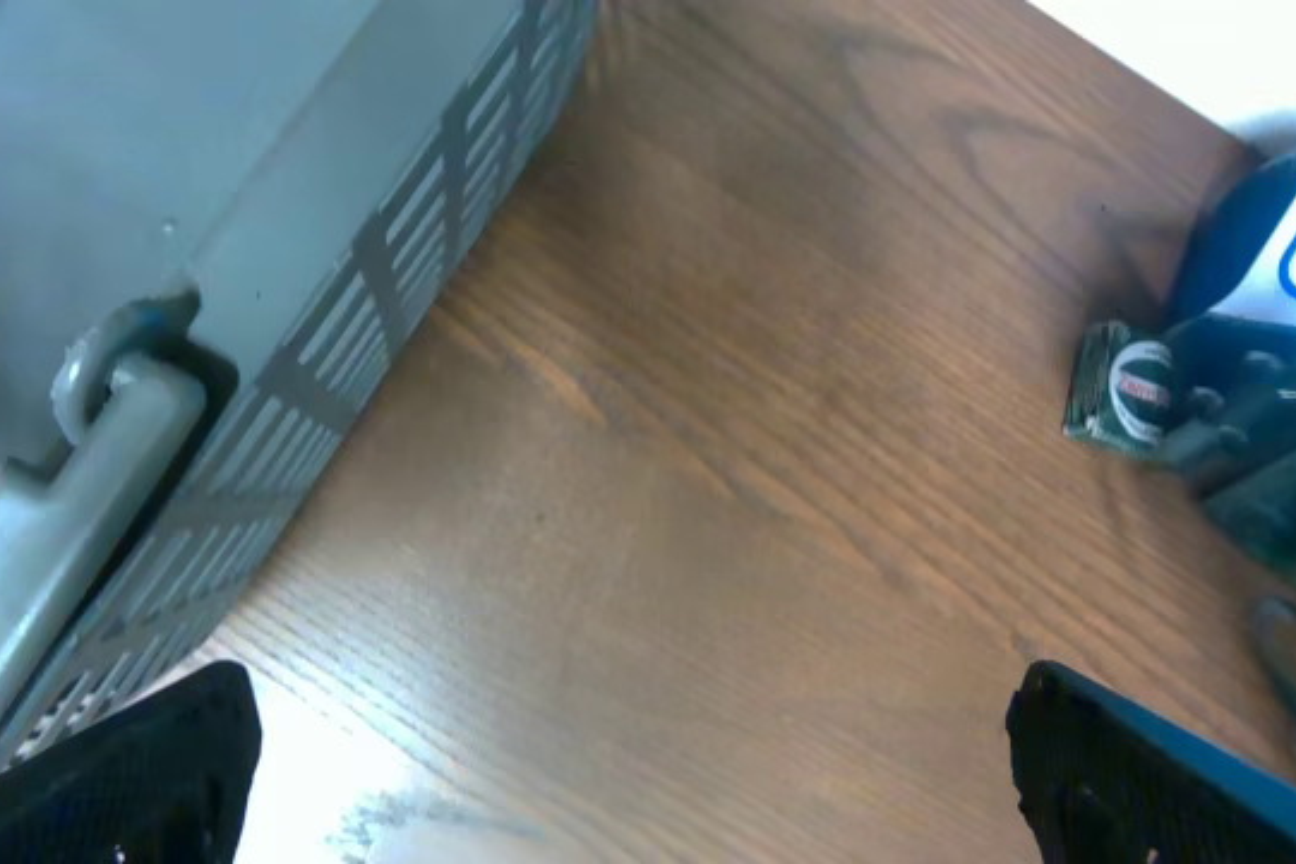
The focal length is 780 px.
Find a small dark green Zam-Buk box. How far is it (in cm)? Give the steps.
Pixel: (1119, 382)
Edge pixels: (1107, 444), (1138, 333)
Size in the image = √((1138 - 1107)² + (444 - 333)²) = 115 px
True size ≈ 6.4 cm
Distance = focal length × true size / size in the image = 780 × 6.4 / 115 = 43.4 cm
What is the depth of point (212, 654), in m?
0.345
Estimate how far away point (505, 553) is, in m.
0.373
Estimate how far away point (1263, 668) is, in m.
0.431
